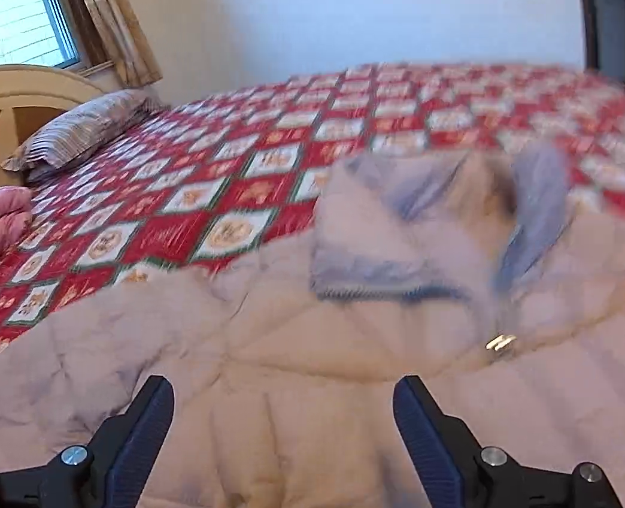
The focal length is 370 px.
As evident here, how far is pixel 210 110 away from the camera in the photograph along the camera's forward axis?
103.1cm

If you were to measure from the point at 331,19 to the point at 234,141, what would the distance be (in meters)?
1.417

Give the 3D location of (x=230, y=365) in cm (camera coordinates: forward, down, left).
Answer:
(19.0, 6.0, 4.4)

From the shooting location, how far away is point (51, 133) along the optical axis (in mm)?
914

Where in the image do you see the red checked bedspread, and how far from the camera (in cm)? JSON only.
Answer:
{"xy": [218, 158], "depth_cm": 62.1}

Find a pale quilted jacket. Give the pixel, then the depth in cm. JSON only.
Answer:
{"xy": [338, 410], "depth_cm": 16.3}

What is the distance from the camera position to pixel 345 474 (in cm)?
13.3

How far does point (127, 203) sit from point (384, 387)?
0.517 meters

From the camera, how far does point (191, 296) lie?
0.792 feet

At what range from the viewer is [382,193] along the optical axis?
0.284m

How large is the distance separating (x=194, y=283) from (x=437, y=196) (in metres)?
0.212

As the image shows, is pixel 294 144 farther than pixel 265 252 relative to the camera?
Yes

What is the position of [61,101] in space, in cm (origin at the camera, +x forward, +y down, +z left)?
(117.2, -66.0, 101.1)

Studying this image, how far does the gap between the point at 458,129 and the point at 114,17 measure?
5.733ft

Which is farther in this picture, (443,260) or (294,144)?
(294,144)

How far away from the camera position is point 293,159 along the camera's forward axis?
53.5 cm

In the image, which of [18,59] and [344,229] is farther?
[18,59]

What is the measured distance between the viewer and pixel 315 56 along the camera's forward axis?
1.779m

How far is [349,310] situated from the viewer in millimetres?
228
